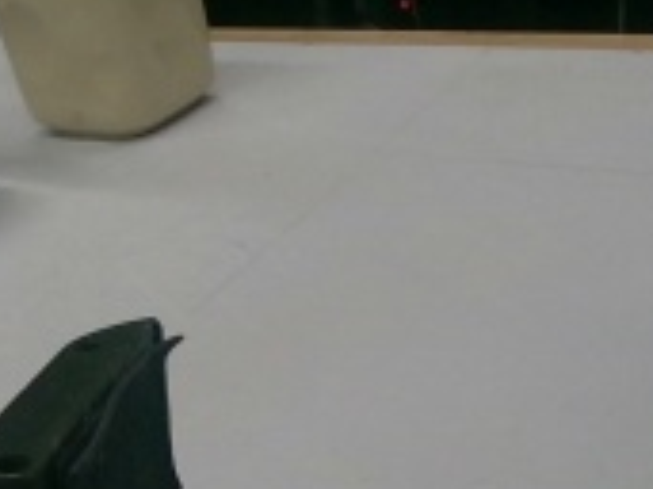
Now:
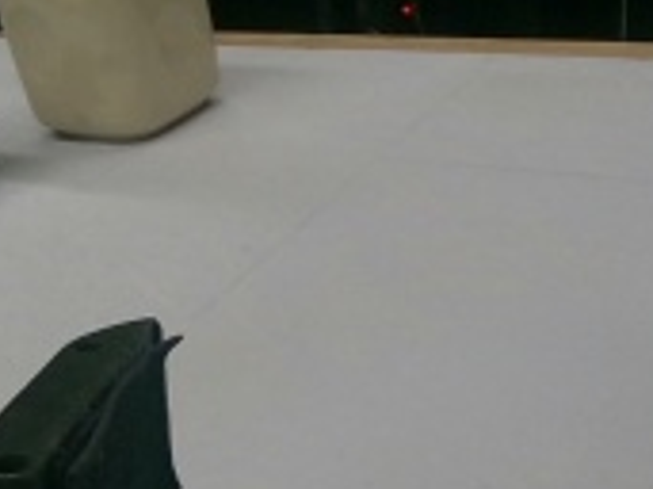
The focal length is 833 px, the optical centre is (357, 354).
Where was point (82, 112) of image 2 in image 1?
[76, 109]
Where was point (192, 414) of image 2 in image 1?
[188, 411]
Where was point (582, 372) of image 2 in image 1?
[578, 365]
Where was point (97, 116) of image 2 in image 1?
[92, 113]
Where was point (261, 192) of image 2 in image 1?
[257, 188]
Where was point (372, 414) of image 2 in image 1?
[368, 409]
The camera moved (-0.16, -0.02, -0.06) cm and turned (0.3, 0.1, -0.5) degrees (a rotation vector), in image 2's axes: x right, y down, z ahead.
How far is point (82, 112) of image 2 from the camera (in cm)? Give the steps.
Match in image 1: (76, 109)
Lens distortion: small
Corrected for the turn = (76, 109) rotated by (-0.3, -0.1, 0.5) degrees = (77, 111)
Parallax in x = 77 - 82 = -5 px, too small to triangulate
Estimated depth ≈ 40.3 cm
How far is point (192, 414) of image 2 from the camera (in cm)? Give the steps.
Match in image 1: (188, 411)
Lens distortion: small
Corrected for the turn = (188, 411) rotated by (-0.3, -0.1, 0.5) degrees = (186, 414)
Parallax in x = 186 - 192 = -6 px, too small to triangulate
Estimated depth ≈ 22.5 cm
